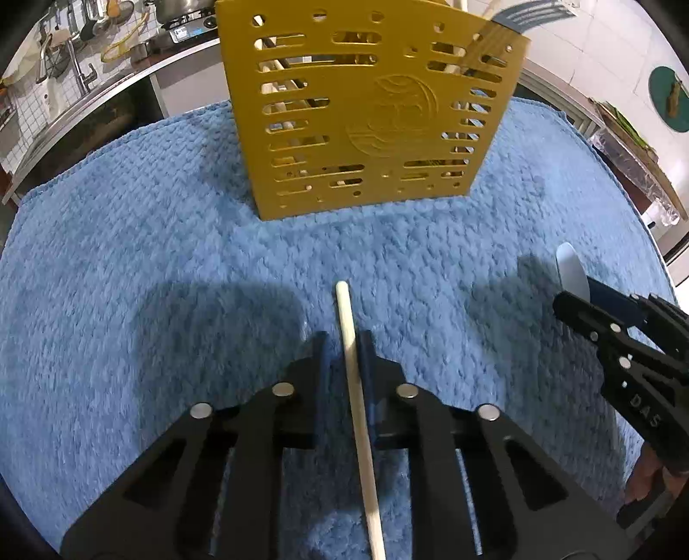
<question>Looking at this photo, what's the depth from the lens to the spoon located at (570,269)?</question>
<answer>4.9 inches</answer>
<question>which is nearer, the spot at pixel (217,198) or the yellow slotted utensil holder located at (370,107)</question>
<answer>the yellow slotted utensil holder located at (370,107)</answer>
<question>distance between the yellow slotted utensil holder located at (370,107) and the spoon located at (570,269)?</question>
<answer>6.0 inches</answer>
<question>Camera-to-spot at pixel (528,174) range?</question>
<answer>8.1 inches</answer>
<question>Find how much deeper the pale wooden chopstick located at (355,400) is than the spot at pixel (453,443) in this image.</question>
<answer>2.1 inches</answer>
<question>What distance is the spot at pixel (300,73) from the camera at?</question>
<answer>3.3 inches</answer>
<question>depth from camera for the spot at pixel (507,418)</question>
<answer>2.4 inches</answer>
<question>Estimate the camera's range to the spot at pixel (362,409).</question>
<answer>4.2 inches</answer>
